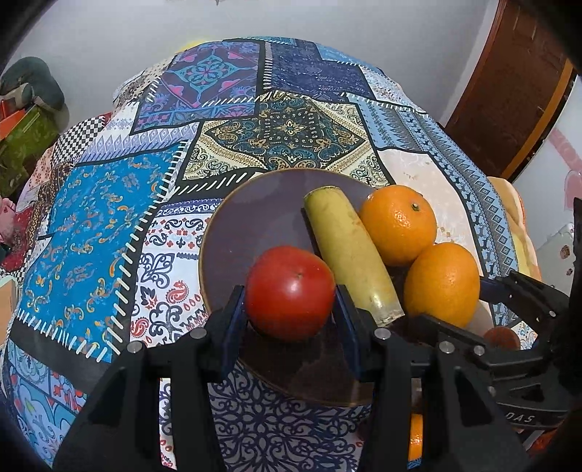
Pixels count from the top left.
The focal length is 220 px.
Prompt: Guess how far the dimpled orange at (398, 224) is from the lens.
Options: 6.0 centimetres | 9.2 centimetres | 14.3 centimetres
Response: 14.3 centimetres

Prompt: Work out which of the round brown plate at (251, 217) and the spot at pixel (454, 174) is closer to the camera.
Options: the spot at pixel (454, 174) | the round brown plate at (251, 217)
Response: the round brown plate at (251, 217)

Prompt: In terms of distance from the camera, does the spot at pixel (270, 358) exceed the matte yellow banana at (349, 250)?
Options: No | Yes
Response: No

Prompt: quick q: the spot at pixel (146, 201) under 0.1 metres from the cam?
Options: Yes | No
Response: No

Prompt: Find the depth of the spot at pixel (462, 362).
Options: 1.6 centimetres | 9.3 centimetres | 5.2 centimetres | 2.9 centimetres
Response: 5.2 centimetres

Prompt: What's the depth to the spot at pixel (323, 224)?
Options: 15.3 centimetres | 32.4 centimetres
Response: 15.3 centimetres

